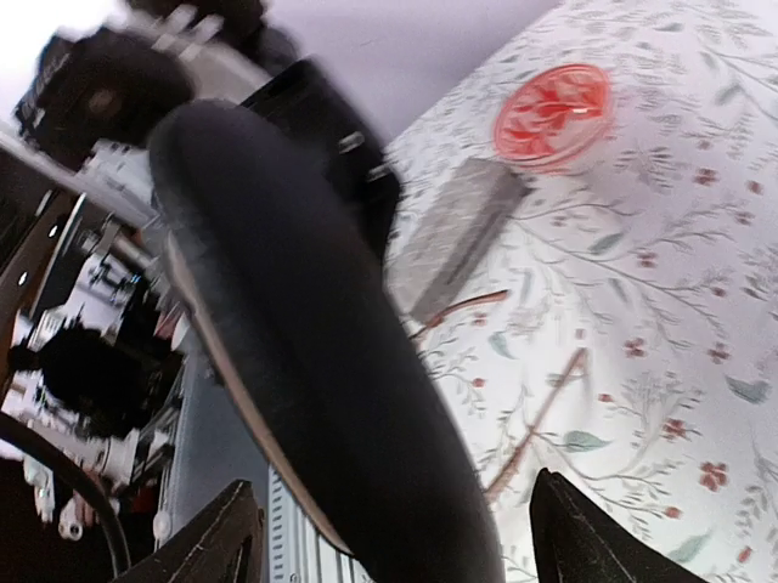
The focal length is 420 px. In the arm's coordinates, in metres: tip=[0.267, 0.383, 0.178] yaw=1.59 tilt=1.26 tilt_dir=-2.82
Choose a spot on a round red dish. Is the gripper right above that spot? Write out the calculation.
Round red dish: pixel (553, 111)
Spot straight below the gripper: (602, 518)
Gap right in the image ≈ 0.077 m, after correcting for the viewing angle (in raw pixels, the point is left of the landing spot)
Gap up in the image ≈ 0.318 m
Image right, in the arm's axes = (cos(yaw), sin(yaw)) = (cos(1.59), sin(1.59)) = (-0.019, 1.000)
Image up, in the arm's axes = (-sin(yaw), cos(yaw)) = (-1.000, -0.019)
Move = gap right · image right + gap up · image up = 0.077 · (-0.019, 1.000) + 0.318 · (-1.000, -0.019) = (-0.319, 0.071) m
New position = tip + move = (0.267, 0.383) + (-0.319, 0.071) = (-0.052, 0.454) m
Length of the move = √((-0.319)² + 0.071²) = 0.327 m
Lined up (within 0.02 m)? 0.327 ≥ 0.02, so no
